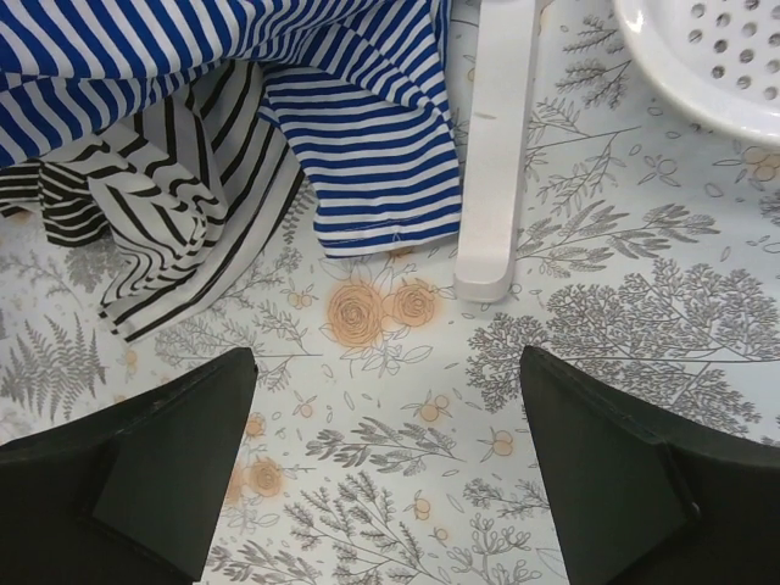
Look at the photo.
Only counting the approach direction, the black-and-white striped garment at pixel column 190, row 179 is forward of the fingertip plane by 150 millimeters.
The Euclidean distance from the gripper fingertips to the broad-striped garment at pixel column 354, row 92 is 195 millimeters.
From the hand's current position, the perforated white basket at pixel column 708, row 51 is to the right.
